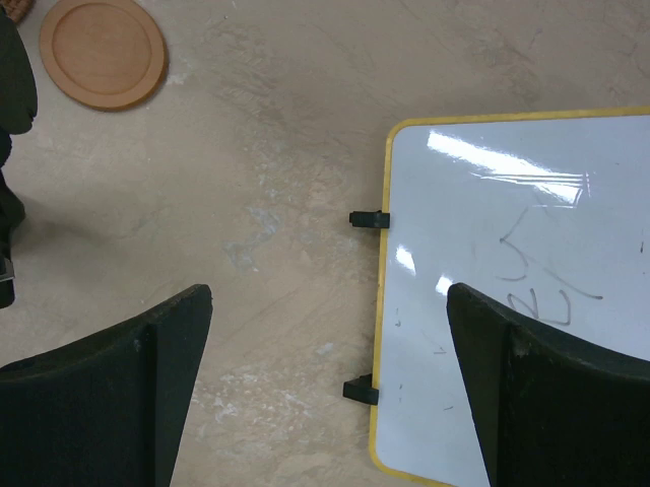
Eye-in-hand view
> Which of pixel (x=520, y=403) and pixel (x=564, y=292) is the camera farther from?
pixel (x=564, y=292)
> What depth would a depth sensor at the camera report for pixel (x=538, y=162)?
about 29.0 centimetres
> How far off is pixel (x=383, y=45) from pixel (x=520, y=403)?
about 34.4 centimetres
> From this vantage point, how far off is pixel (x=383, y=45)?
about 35.7 centimetres
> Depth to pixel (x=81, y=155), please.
about 31.2 centimetres
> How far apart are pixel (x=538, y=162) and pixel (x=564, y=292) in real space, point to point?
about 9.6 centimetres
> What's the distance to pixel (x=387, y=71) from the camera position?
about 35.9 centimetres
